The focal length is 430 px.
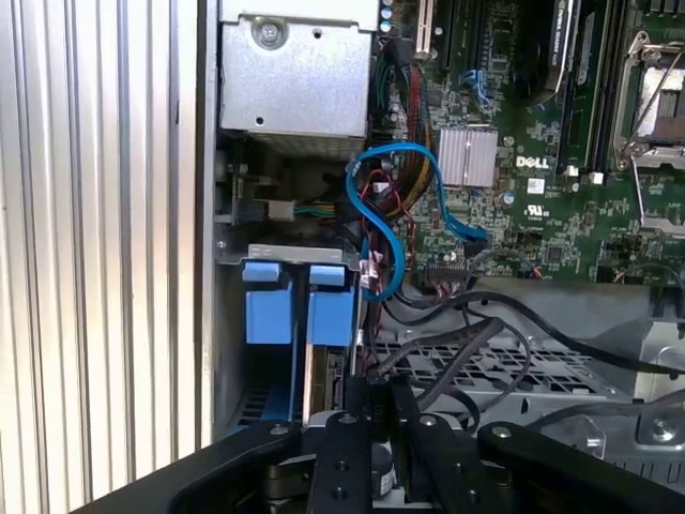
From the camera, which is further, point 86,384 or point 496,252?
point 86,384

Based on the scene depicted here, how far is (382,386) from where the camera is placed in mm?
139

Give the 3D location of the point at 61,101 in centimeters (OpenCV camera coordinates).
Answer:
(-22.1, -12.7, 33.0)

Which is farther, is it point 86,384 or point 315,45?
point 86,384

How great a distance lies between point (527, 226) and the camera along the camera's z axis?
1.115 ft

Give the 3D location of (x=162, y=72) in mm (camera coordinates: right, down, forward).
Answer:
(-142, -151, 332)

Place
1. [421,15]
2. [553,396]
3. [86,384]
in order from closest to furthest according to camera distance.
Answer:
[553,396] → [421,15] → [86,384]

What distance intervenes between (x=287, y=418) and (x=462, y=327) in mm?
173

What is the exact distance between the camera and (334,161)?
31.4 centimetres

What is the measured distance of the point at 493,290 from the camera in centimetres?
35.7

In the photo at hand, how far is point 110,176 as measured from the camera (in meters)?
0.340

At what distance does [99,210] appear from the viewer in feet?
1.125

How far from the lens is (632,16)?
31.3 cm

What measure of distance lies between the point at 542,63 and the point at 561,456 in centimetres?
25.2

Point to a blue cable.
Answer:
[375,215]

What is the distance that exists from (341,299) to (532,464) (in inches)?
4.93

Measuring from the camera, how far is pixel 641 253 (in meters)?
0.344

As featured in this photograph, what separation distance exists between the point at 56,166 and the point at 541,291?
41.4cm

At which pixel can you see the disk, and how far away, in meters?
[332,310], 0.204 meters
